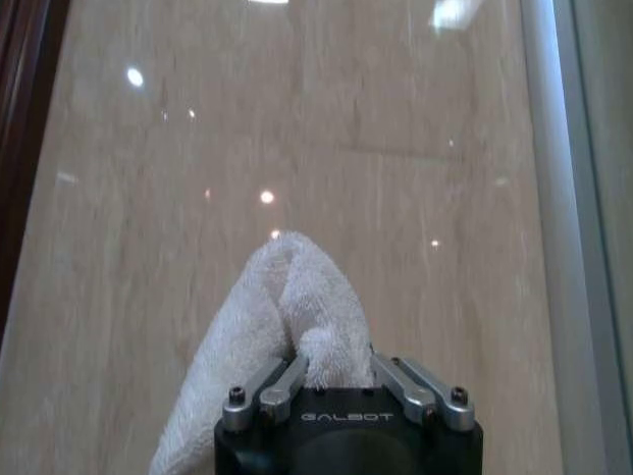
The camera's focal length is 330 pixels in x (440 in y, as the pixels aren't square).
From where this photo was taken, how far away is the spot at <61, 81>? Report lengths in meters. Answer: 0.335
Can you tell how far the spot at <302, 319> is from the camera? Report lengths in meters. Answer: 0.168
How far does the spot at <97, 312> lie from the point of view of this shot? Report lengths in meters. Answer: 0.292
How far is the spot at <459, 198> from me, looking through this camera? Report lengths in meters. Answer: 0.336
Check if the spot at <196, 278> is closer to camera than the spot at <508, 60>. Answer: yes
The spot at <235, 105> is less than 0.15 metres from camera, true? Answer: no
